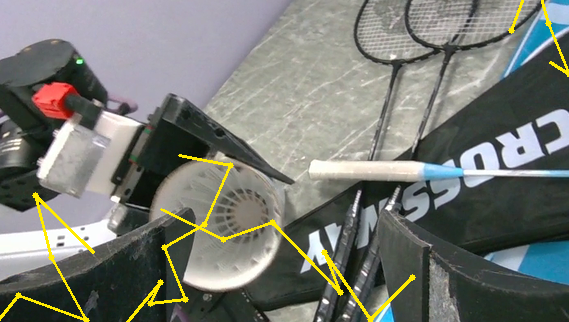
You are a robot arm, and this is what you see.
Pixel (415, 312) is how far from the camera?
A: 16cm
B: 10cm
B

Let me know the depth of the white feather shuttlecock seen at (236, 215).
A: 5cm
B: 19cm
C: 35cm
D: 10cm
B

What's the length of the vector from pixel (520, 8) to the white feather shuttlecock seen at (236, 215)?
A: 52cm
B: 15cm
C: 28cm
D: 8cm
A

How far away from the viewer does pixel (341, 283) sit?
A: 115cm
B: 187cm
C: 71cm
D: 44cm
D

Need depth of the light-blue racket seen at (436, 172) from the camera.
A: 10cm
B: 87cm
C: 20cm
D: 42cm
D

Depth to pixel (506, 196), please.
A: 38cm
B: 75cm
A

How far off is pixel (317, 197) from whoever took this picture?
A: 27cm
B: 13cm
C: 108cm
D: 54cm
D

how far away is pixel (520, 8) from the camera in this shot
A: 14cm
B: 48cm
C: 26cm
B

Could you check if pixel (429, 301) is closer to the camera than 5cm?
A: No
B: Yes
A

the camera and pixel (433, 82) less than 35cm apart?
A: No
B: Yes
A

